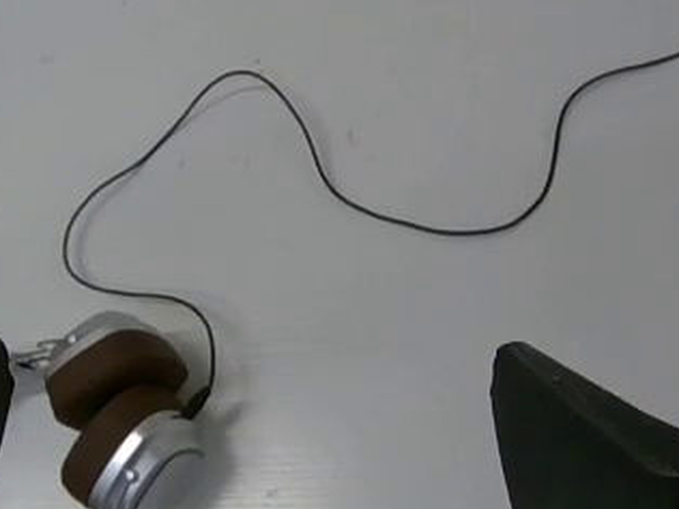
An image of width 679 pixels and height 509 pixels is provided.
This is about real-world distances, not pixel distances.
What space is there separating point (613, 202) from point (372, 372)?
17.3 centimetres

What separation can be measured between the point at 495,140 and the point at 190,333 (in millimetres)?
226

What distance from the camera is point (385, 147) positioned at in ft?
1.79

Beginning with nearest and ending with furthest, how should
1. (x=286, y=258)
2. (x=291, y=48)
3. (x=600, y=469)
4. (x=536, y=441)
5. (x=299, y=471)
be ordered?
(x=600, y=469)
(x=536, y=441)
(x=299, y=471)
(x=286, y=258)
(x=291, y=48)

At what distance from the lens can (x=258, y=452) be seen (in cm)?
49.2

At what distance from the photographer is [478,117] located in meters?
0.54

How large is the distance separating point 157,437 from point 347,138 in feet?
0.75

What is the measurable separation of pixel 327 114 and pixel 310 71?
37mm

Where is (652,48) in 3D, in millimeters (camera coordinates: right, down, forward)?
(194, -129, 538)

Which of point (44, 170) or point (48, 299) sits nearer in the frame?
point (48, 299)

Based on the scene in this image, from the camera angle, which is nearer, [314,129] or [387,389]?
[387,389]

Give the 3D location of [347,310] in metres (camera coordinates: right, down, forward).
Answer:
(0.004, 0.034, 0.513)

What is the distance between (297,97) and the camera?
1.873 feet

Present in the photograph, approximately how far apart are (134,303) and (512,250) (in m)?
0.24

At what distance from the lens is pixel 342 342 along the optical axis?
50.6 cm

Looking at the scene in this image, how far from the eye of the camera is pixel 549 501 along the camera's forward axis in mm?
120

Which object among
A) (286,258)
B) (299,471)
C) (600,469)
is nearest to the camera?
(600,469)

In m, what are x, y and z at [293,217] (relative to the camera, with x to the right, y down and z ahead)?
(-0.030, -0.023, 0.540)

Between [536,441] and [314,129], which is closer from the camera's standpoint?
[536,441]

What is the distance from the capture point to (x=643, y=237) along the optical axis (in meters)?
0.50

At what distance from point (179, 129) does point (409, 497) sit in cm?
28.7

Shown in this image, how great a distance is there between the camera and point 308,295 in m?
0.52

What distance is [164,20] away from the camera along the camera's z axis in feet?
2.01
